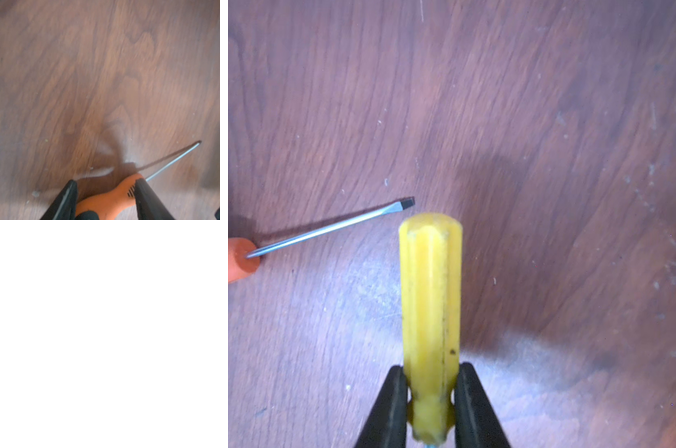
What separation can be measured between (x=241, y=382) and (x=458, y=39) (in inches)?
6.94

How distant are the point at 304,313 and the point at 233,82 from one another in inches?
3.79

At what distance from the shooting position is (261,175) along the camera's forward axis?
0.111 metres

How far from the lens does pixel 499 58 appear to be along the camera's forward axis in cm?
9.8

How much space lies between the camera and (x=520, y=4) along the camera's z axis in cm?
9.5

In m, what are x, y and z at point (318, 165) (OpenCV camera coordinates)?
(-0.055, -0.022, 0.109)

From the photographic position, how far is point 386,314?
0.382 feet

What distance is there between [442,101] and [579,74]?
0.155 feet

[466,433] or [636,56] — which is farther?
[636,56]

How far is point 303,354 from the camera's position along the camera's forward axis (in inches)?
4.85

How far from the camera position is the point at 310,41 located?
10.2 cm

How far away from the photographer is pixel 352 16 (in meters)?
0.099

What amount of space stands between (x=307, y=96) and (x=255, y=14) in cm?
3.6

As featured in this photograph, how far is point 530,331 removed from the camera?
11.2 centimetres

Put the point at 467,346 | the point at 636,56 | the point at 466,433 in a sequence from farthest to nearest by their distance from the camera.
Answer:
the point at 467,346 > the point at 636,56 > the point at 466,433

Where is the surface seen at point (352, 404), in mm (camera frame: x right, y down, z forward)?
(-47, 80, 125)

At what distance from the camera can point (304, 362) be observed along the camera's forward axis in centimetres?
12.4

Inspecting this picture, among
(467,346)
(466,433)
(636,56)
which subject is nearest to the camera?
(466,433)

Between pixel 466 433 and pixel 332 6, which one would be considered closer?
pixel 466 433

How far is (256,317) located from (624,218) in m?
0.161

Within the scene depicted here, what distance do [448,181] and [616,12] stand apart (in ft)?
0.244

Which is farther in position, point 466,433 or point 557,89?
point 557,89

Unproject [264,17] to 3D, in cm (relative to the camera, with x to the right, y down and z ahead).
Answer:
(-7.3, -7.5, 10.2)
